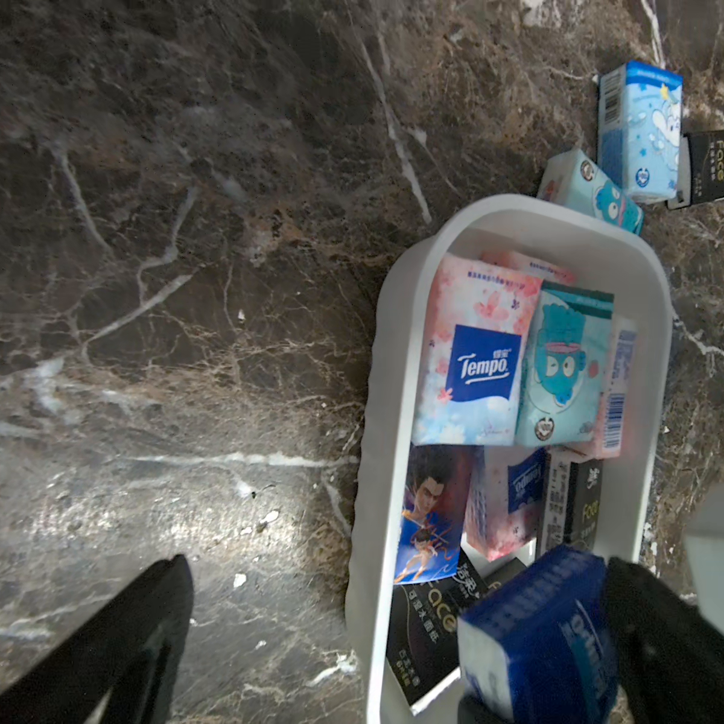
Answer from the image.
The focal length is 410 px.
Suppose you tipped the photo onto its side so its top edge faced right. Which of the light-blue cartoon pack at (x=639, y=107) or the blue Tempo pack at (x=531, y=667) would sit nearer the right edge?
the light-blue cartoon pack
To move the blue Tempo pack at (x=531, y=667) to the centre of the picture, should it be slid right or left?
left
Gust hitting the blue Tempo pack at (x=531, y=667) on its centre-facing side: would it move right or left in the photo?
right
